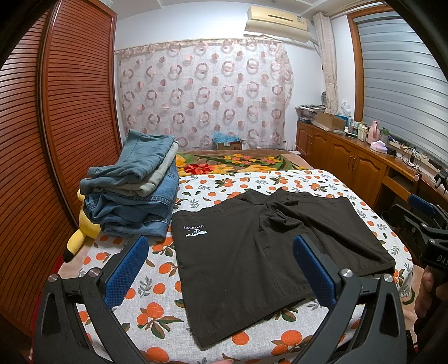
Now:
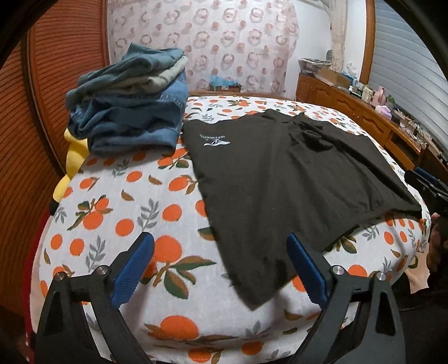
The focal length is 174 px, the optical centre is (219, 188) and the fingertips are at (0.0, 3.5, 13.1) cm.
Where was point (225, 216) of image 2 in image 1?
[193, 293]
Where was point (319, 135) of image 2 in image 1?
[286, 217]
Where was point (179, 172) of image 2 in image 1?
[166, 259]
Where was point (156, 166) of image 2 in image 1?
[151, 251]
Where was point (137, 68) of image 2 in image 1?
[132, 177]
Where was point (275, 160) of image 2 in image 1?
[239, 247]
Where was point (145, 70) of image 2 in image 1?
[137, 180]
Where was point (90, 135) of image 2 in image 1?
[101, 222]
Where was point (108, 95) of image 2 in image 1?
[113, 193]
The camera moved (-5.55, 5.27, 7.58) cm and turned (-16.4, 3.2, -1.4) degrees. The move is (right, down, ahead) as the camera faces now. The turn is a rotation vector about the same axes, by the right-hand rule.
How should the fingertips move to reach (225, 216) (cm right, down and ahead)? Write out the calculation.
In image 1: (193, 293)
Lens distortion: too large to triangulate
Depth ≈ 15.2 cm
Right of the camera = (x - centre x) · depth / focal length = (225 - 219) · 15.2 / 174 = 0.5 cm
Down from the camera = (y - centre y) · depth / focal length = (216 - 188) · 15.2 / 174 = 2.4 cm
From the fingertips = (right, down, depth) - fingertips = (0.5, 2.4, 15.2) - (0.0, 3.5, 13.1) = (0.5, -1.1, 2.1) cm
Would closing now pinch that exact spot? no
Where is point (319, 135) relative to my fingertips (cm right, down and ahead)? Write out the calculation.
In image 1: (286, 217)
Lens distortion: too large to triangulate
Depth ≈ 23.4 cm
Right of the camera ≈ 16.0 cm
Down from the camera ≈ -8.4 cm
From the fingertips = (right, down, depth) - fingertips = (16.0, -8.4, 23.4) - (0.0, 3.5, 13.1) = (16.0, -11.9, 10.3) cm
Would closing now pinch that exact spot? no
